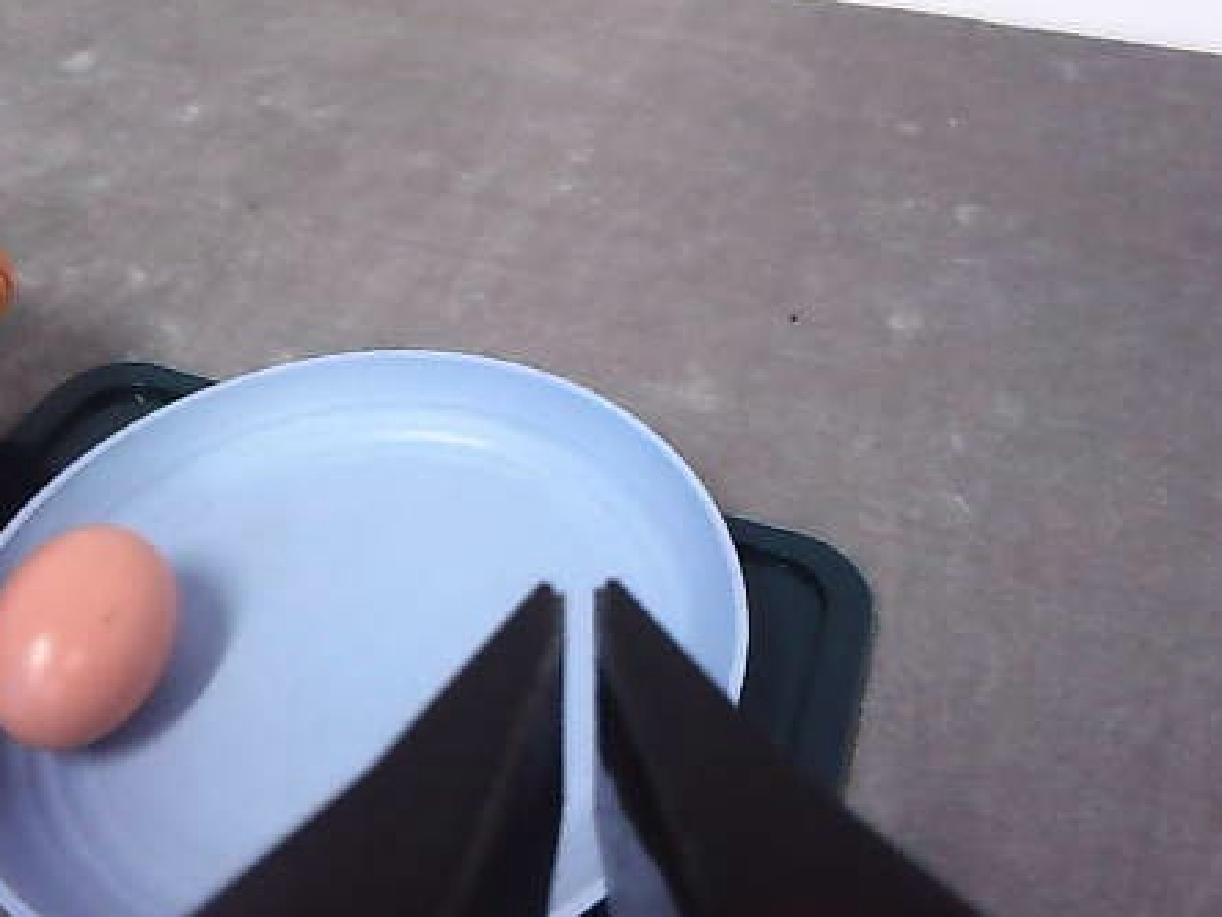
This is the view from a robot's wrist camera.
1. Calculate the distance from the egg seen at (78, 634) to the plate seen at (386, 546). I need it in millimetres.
93 mm
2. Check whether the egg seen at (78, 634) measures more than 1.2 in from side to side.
yes
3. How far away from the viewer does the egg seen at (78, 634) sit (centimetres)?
28.9 cm
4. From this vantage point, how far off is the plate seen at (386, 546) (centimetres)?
35.9 cm
